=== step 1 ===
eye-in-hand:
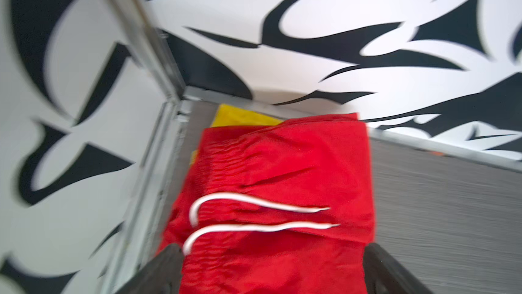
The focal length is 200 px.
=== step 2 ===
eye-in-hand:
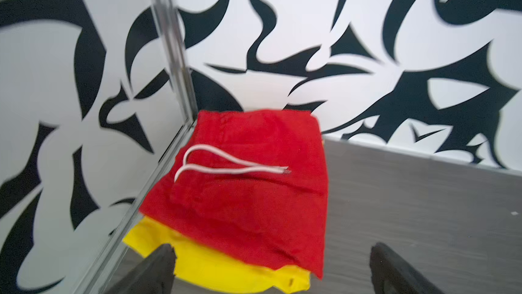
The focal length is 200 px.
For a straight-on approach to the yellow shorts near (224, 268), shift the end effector 6.1 cm to the left and 19.7 cm down.
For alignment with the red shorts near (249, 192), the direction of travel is left.
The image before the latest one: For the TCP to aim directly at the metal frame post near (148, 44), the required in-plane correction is 15.8 cm to the left and 7.4 cm up.
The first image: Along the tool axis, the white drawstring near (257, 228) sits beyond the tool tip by 12.2 cm.
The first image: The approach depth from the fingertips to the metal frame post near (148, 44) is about 24.0 cm.
